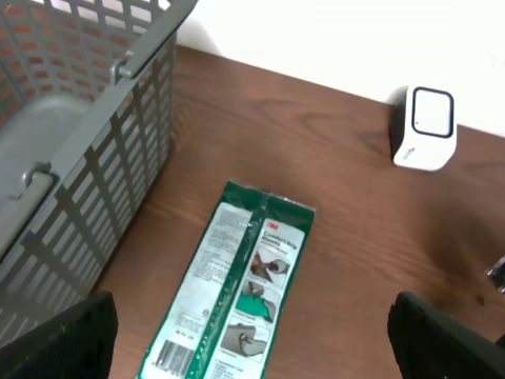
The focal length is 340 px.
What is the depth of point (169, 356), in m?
0.391
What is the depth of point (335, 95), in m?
0.654
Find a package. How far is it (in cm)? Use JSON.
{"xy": [217, 333], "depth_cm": 40.8}
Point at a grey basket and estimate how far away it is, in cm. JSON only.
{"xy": [43, 73], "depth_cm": 49.3}
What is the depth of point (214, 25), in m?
0.620
